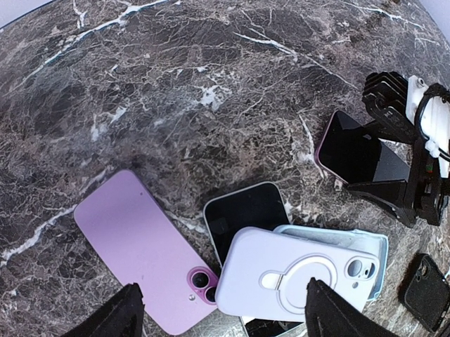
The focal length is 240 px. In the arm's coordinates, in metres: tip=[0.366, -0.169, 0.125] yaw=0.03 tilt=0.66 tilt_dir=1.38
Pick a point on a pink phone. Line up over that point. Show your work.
Pink phone: at (121, 219)
Where the gripper would land: (203, 261)
Error right in the picture ≈ -0.069 m
Error up in the picture ≈ 0.035 m
Picture right, in the arm's axes = (cos(yaw), sin(yaw)) = (cos(0.03), sin(0.03)) = (1.000, 0.030)
Picture up, in the arm's axes = (-sin(yaw), cos(yaw)) = (-0.030, 1.000)
Move = error right × picture right + error up × picture up = -0.069 × (1.000, 0.030) + 0.035 × (-0.030, 1.000) = (-0.070, 0.033) m
Target = tip + move = (0.366, -0.169) + (-0.070, 0.033) = (0.296, -0.136) m
Length of the move = √((-0.070)² + 0.033²) = 0.077 m
Lined up before the move (within 0.02 m)? 0.077 ≥ 0.02, so no
